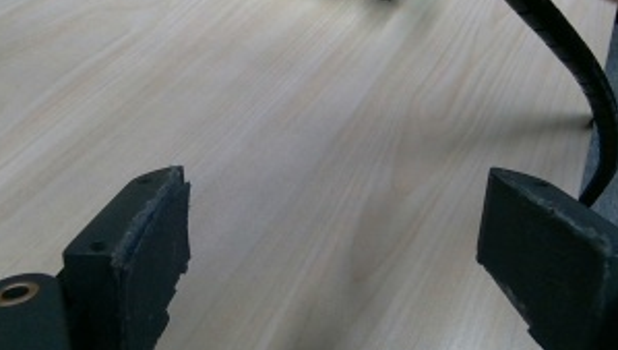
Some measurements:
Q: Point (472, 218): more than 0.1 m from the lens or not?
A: Yep.
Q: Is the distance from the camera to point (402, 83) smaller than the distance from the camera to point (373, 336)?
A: Nope.
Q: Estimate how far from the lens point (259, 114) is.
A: Around 0.206 m.
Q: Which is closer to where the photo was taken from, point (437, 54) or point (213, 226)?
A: Point (213, 226).
